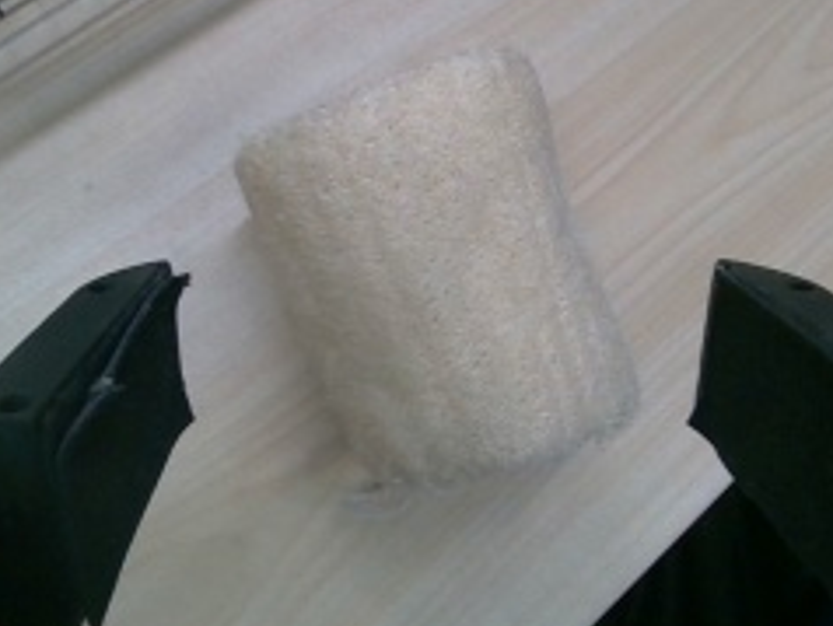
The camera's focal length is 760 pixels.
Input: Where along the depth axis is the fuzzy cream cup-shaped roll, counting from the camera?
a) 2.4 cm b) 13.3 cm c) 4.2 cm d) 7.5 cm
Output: b
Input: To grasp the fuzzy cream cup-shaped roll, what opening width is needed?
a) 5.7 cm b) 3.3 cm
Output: a
